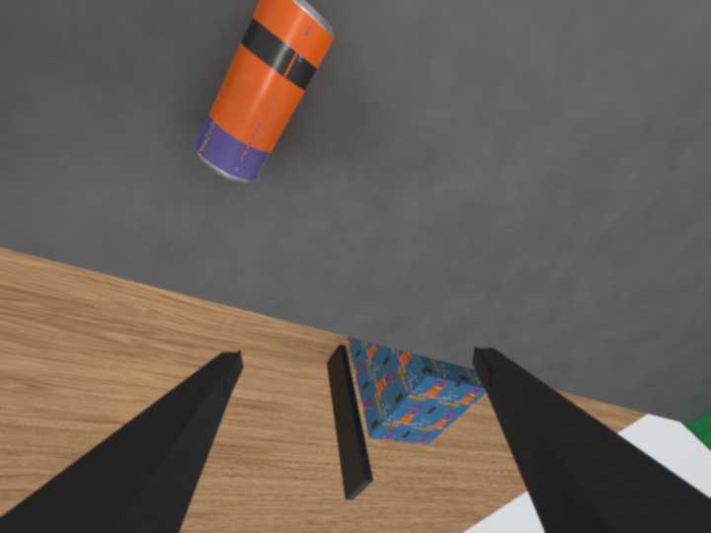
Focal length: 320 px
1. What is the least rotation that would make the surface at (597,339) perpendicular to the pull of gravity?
0 degrees
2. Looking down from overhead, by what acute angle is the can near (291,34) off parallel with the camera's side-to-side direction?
54 degrees
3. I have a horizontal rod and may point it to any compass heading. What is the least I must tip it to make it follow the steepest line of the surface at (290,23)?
7 degrees
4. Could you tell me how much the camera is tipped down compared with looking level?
53 degrees
